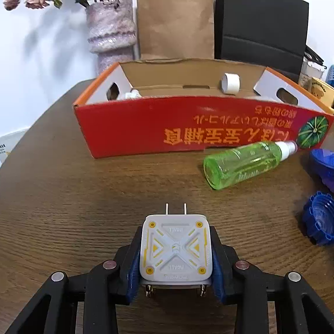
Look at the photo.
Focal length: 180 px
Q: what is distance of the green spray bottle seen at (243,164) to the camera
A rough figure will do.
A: about 150 millimetres
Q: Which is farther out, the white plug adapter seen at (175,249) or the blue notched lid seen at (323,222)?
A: the blue notched lid
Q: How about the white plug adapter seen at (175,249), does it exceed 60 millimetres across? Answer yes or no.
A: no
